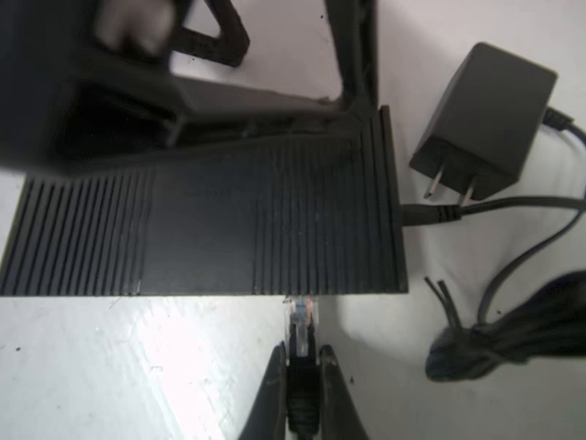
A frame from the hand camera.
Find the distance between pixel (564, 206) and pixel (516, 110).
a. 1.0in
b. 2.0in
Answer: b
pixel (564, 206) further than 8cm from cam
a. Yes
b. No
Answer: a
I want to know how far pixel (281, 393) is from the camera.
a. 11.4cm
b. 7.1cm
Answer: b
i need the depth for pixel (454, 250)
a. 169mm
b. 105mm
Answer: b
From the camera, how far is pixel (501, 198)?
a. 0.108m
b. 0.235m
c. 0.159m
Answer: a
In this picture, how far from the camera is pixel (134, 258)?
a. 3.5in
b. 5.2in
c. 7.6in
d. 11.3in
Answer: a
